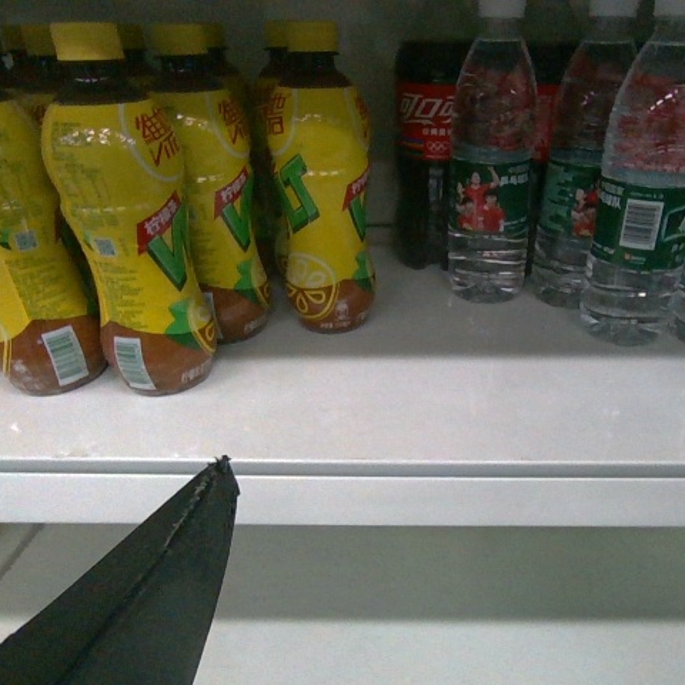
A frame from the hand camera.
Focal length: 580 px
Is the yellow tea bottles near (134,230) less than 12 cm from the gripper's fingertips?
Nope

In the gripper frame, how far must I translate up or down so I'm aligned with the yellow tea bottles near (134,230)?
Down 2.7 cm

